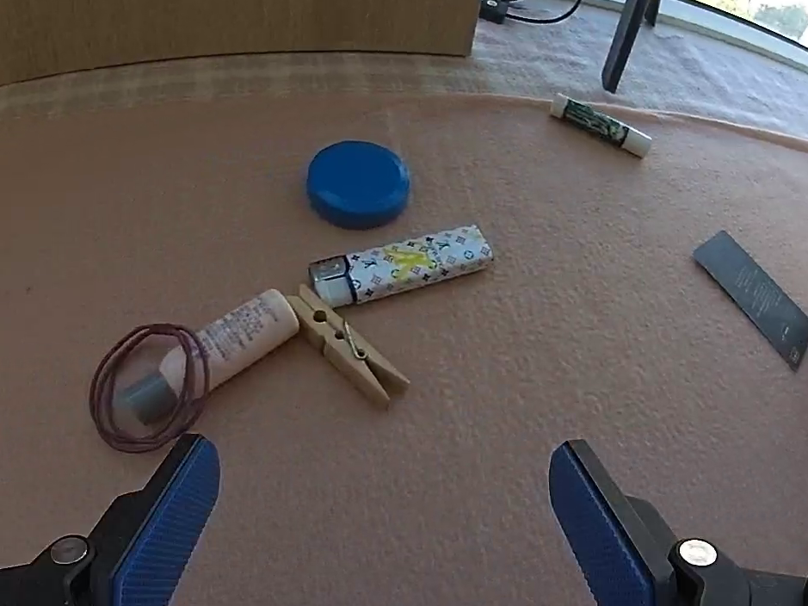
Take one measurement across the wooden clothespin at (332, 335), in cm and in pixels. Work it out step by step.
Actual size ≈ 5.5 cm
Edges: (290, 296), (392, 393)
Apparent size = √((392 - 290)² + (393 - 296)²) = 141 px
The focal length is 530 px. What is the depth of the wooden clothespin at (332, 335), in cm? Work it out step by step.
Depth = focal length · actual size / apparent size = 530 · 5.5 / 141 = 20.7 cm
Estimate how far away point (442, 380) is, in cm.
21.2
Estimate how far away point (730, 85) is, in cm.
42.7
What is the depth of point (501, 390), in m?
0.214
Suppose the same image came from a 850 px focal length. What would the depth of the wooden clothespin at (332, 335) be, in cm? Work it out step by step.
Depth = focal length · actual size / apparent size = 850 · 5.5 / 141 = 33.2 cm
